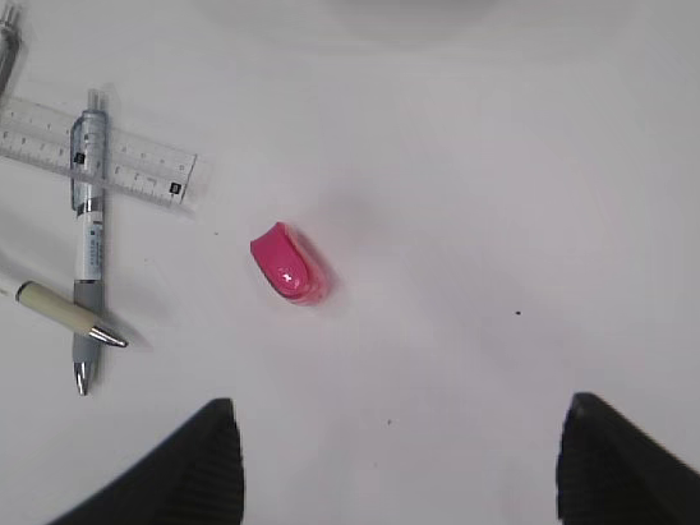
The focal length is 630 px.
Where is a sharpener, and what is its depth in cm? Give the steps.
Location: (289, 265)
Endpoints: (266, 231), (317, 302)
Size in the image = √((317 - 266)² + (302 - 231)²) = 87 px
Real size ≈ 4.0 cm
Depth = focal length · real size / size in the image = 630 · 4.0 / 87 = 29.0 cm
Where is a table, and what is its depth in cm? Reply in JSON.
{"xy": [565, 192], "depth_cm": 30.0}
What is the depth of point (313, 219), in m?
0.309
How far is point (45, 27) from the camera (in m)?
0.322
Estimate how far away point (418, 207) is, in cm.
30.5
